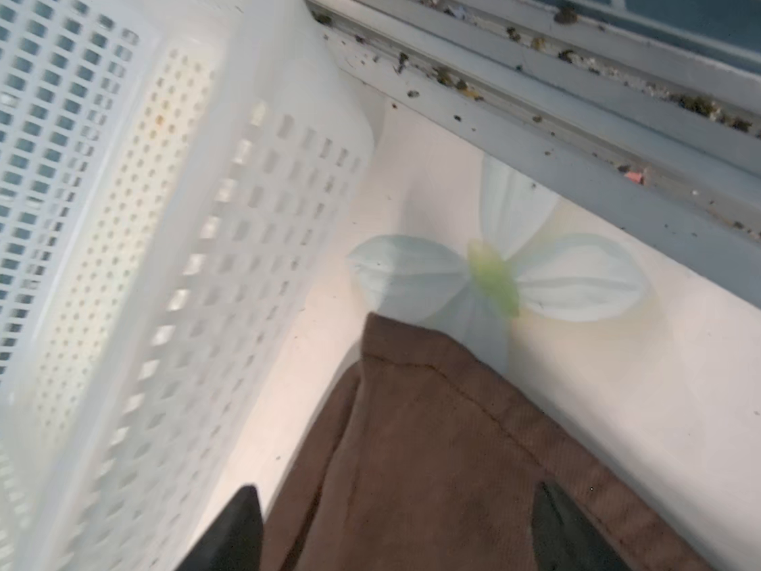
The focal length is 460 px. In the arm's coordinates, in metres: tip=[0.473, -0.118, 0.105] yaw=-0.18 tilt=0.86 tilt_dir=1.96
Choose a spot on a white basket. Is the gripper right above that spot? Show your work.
White basket: pixel (118, 140)
Where the gripper would land: (503, 442)
Offset right in the image ≈ -0.248 m
Offset up in the image ≈ 0.159 m
Image right, in the arm's axes = (cos(yaw), sin(yaw)) = (cos(-0.18), sin(-0.18)) = (0.984, -0.179)
Image up, in the arm's axes = (-sin(yaw), cos(yaw)) = (0.179, 0.984)
Move = offset right * image right + offset up * image up = -0.248 * (0.984, -0.179) + 0.159 * (0.179, 0.984) = (-0.216, 0.201) m
Target = tip + move = (0.473, -0.118) + (-0.216, 0.201) = (0.257, 0.083) m
Length of the move = sqrt((-0.216)^2 + 0.201^2) = 0.295 m
Lined up (within 0.02 m)? 0.295 >= 0.02, so no
